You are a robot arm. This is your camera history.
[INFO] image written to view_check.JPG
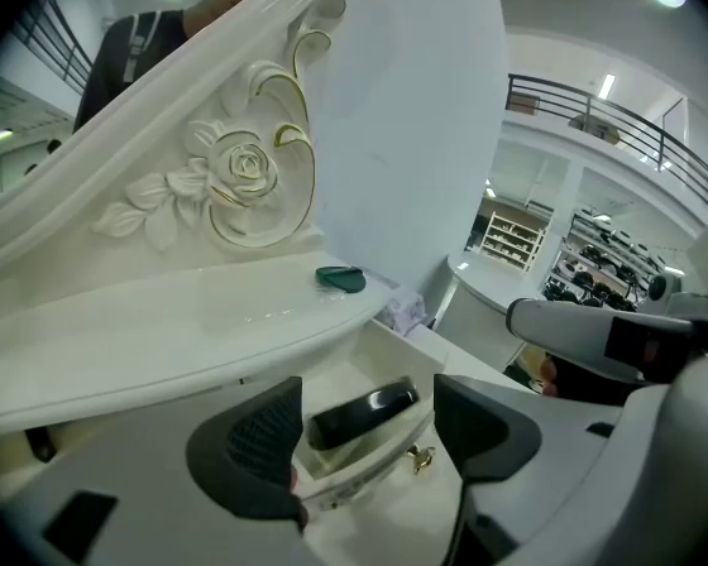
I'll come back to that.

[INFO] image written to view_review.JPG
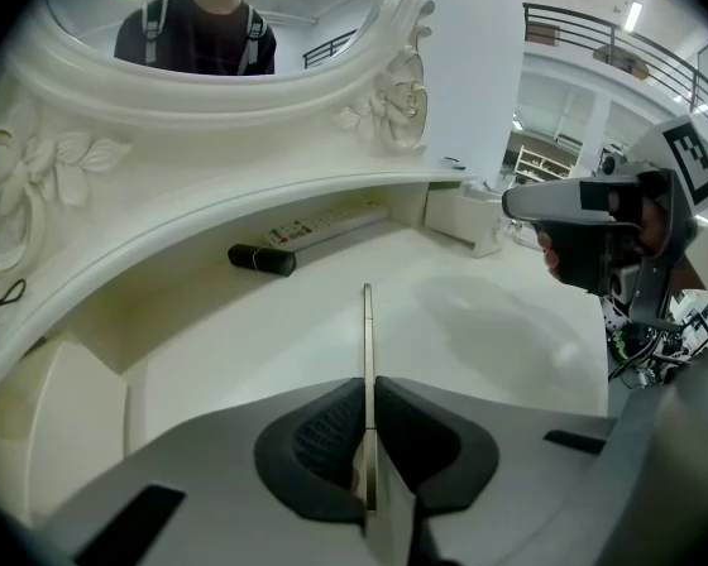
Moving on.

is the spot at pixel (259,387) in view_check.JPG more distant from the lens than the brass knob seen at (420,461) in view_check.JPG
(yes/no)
No.

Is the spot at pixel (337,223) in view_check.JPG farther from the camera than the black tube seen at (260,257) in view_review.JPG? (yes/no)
Yes.

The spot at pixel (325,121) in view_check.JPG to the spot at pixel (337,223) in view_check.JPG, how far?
0.162 meters.

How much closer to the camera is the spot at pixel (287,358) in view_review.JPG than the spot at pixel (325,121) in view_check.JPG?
0.094 meters.

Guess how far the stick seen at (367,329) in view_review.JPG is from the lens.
0.144 meters.

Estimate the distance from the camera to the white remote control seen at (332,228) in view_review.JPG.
0.243 meters.

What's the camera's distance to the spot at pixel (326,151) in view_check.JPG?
0.249 meters.

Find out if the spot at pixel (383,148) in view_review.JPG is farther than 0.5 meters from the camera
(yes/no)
No.

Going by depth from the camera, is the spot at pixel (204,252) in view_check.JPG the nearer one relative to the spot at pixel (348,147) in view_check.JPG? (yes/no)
Yes.

